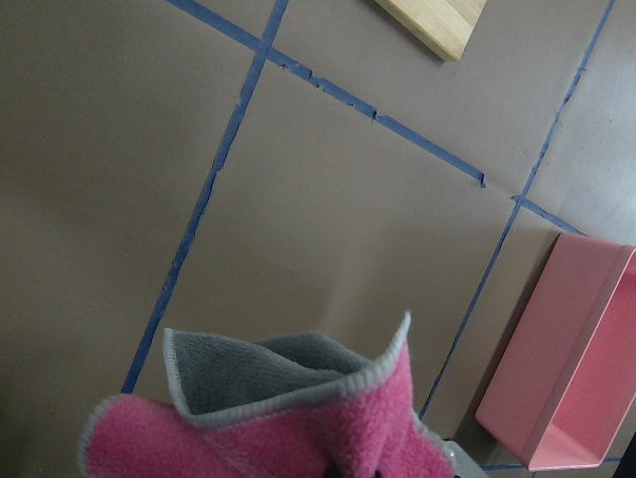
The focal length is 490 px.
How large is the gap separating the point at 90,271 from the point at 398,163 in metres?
0.297

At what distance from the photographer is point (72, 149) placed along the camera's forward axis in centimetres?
33.2

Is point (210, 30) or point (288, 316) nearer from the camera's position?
point (210, 30)

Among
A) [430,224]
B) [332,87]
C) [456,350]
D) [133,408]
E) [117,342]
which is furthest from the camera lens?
[456,350]

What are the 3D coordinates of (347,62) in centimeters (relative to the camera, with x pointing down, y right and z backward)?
(-15.2, 2.6, -42.4)

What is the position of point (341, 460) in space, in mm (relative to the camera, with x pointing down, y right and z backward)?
(60, 6, -133)

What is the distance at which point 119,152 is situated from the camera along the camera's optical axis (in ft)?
1.145

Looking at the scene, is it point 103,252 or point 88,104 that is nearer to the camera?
point 88,104

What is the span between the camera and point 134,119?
347 millimetres

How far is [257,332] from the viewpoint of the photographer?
0.463 m

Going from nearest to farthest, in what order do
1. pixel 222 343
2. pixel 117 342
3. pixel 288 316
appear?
pixel 222 343 → pixel 117 342 → pixel 288 316

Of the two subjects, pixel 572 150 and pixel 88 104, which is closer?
pixel 88 104

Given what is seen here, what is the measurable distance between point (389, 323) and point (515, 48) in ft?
1.088

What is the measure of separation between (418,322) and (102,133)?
1.316 ft

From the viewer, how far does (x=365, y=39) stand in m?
0.426

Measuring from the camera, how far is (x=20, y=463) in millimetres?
380

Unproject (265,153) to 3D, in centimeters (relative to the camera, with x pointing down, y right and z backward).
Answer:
(-7.1, -4.4, -40.9)

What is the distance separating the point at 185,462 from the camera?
0.183 metres

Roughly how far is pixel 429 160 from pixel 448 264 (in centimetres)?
13.7

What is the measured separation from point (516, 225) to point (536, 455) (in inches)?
12.85

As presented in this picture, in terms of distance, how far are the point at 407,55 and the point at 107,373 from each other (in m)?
0.381

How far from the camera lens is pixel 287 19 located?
0.384 m

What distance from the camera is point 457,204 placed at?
557 millimetres
